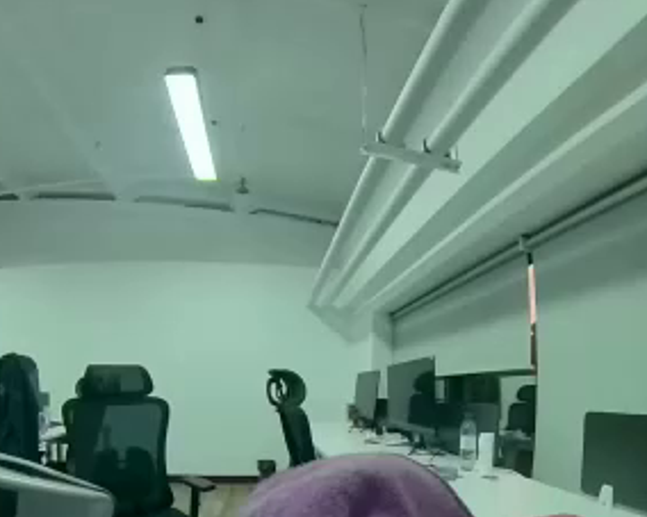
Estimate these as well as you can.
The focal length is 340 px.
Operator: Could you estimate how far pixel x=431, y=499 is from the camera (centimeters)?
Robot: Looking through the camera, pixel x=431, y=499 is about 10 cm away.
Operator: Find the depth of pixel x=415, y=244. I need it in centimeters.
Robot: The camera sees pixel x=415, y=244 at a depth of 223 cm.
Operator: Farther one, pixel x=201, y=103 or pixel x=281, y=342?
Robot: Of pixel x=201, y=103 and pixel x=281, y=342, the more distant from the viewpoint is pixel x=281, y=342.
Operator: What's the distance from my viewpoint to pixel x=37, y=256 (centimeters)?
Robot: From the look of it, pixel x=37, y=256 is 359 cm from the camera.
